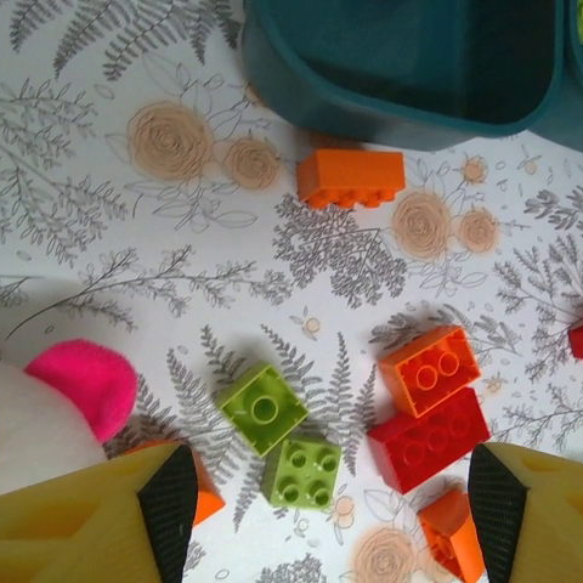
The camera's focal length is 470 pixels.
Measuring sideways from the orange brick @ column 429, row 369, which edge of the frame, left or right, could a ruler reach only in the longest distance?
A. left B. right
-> A. left
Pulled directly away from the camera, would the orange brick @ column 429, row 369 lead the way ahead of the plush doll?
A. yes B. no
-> A. yes
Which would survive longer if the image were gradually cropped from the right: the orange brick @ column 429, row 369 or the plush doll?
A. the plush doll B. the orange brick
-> A. the plush doll
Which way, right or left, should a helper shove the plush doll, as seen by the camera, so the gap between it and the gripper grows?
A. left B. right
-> A. left
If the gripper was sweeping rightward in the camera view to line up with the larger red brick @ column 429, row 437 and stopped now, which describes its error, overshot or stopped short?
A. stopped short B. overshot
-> A. stopped short
